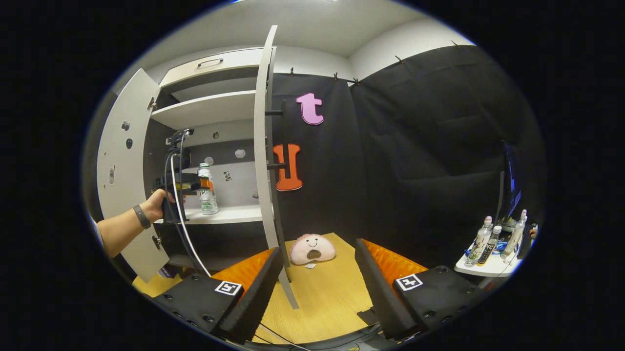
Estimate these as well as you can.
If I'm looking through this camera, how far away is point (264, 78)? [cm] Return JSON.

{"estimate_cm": 18.7}

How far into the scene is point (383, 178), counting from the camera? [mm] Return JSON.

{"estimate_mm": 970}

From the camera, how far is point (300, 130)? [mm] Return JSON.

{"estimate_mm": 962}

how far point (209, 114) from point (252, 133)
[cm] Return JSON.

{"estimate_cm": 23.4}

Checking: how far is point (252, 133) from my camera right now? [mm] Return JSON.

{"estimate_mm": 661}

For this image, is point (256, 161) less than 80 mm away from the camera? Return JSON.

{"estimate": false}

